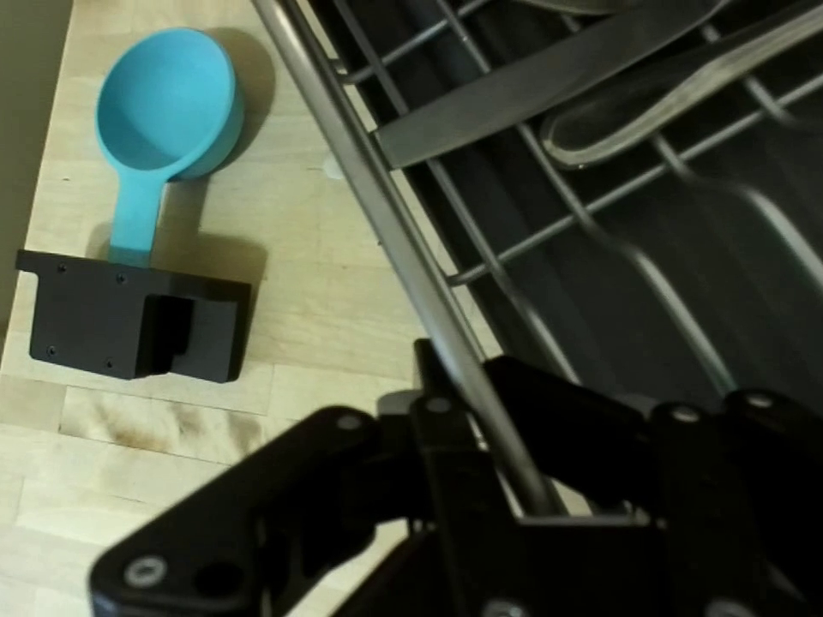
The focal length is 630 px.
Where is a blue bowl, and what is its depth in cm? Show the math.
Pixel: (171, 112)
Opposite edges: (104, 152), (236, 140)
Size in the image = √((236 - 104)² + (152 - 140)²) = 133 px
True size ≈ 5.9 cm
Distance from the camera = focal length · true size / size in the image = 630 · 5.9 / 133 = 27.9 cm
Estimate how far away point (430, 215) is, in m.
0.229
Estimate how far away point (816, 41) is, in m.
0.199
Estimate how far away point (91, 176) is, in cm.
32.1
